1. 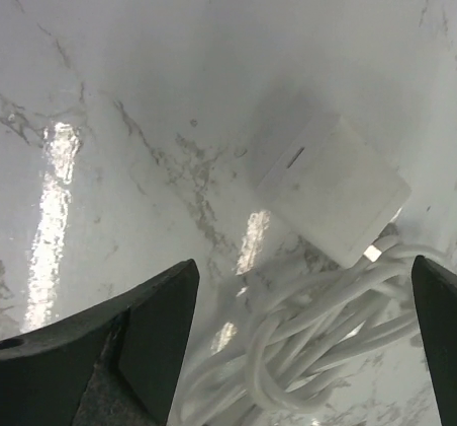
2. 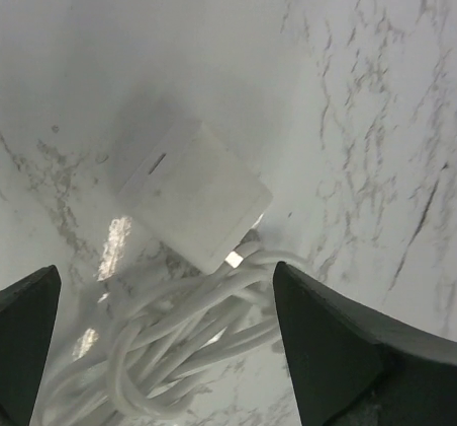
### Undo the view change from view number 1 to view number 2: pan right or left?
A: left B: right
A: left

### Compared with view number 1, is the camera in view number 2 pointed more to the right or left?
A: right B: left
A: right

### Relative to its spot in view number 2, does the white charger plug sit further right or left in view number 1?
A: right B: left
A: right

